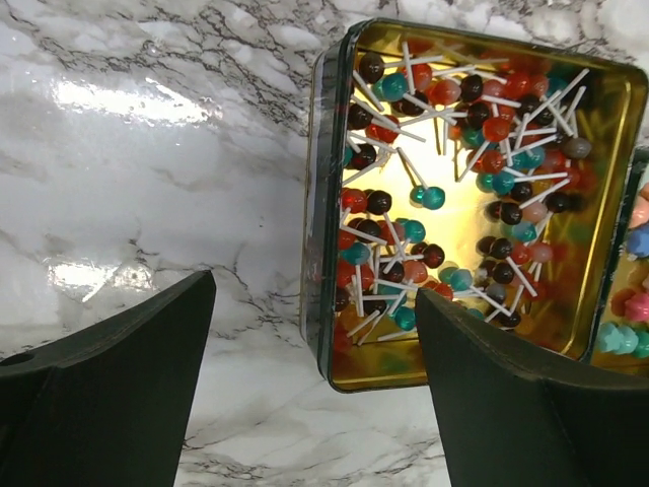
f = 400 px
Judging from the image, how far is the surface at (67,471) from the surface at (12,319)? roughly 16.5cm
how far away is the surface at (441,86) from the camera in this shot roughly 21.5cm
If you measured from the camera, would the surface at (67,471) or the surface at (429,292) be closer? the surface at (67,471)
